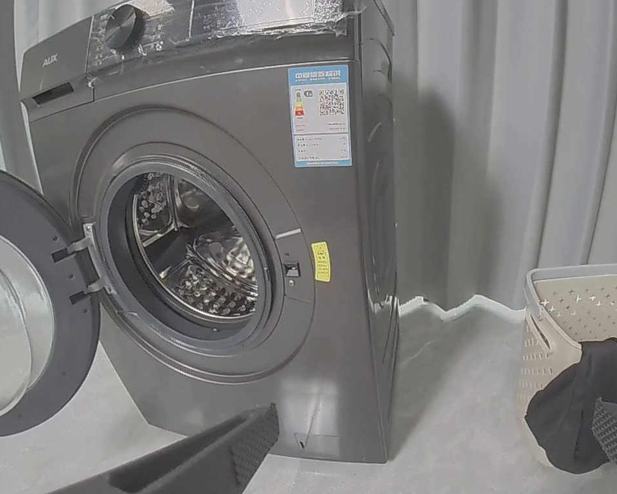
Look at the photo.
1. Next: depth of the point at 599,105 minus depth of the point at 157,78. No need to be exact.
0.21 metres
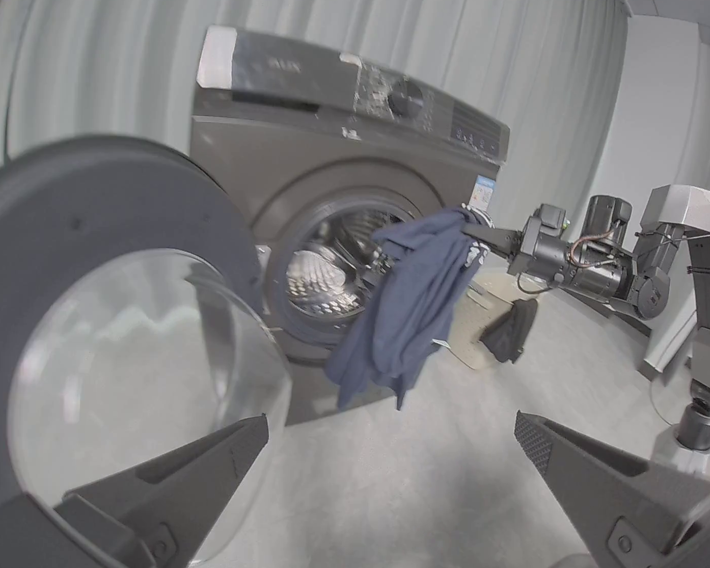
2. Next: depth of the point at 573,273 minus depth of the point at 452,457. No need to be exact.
-0.40 metres
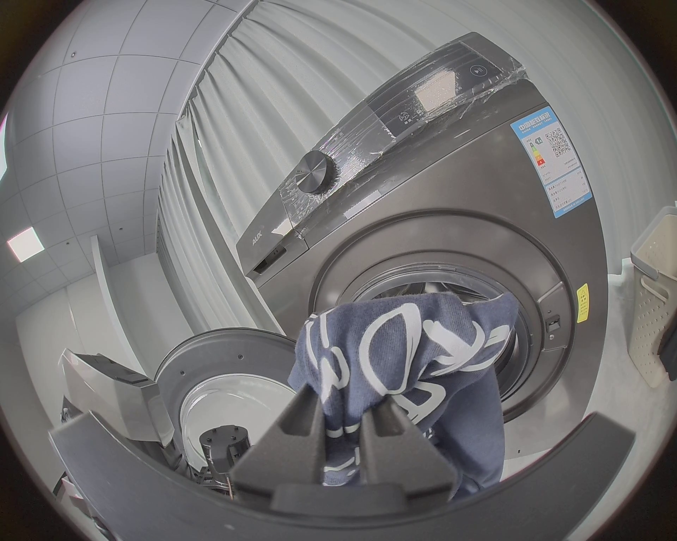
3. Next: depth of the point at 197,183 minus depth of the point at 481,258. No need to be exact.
1.04 metres
